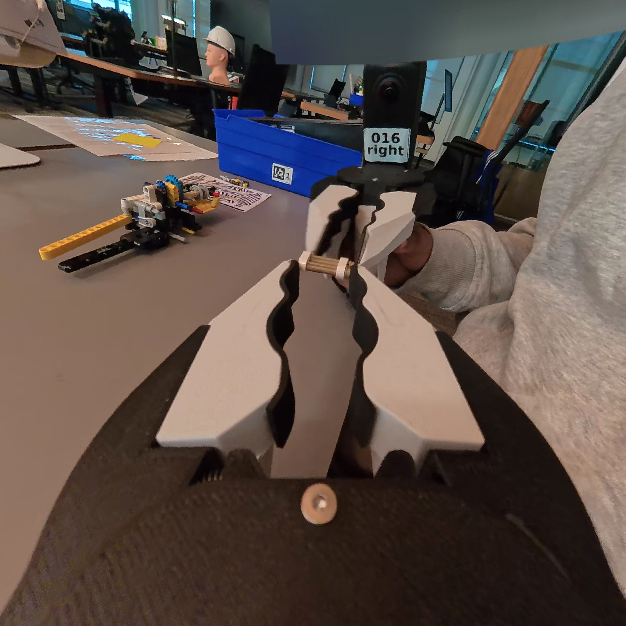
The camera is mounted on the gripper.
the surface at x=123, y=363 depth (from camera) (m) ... 0.21
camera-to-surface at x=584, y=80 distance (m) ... 3.87
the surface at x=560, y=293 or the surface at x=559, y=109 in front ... surface at x=560, y=293
